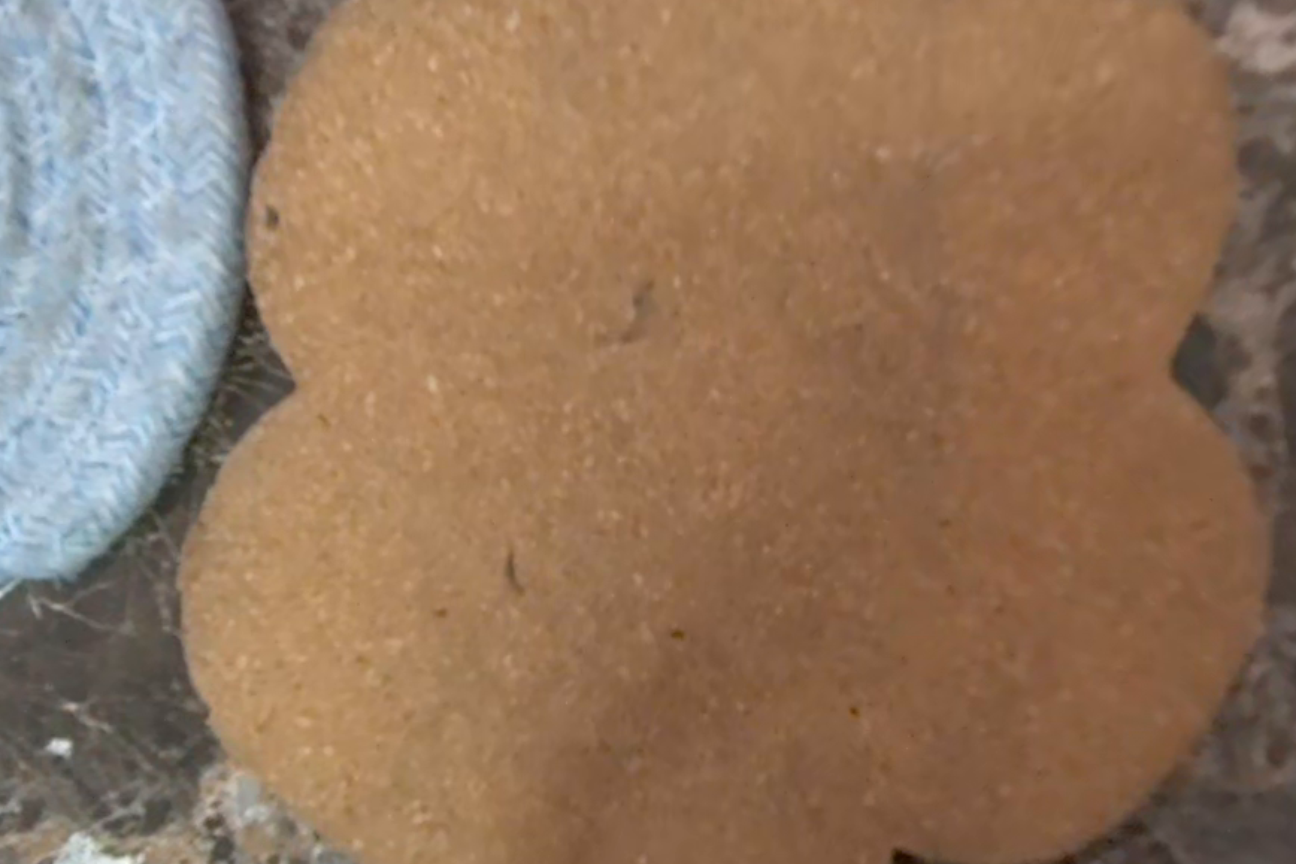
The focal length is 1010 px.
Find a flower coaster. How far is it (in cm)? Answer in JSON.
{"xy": [711, 411], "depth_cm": 10.7}
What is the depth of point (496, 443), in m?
0.112
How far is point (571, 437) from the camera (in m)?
0.110
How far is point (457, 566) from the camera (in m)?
0.114
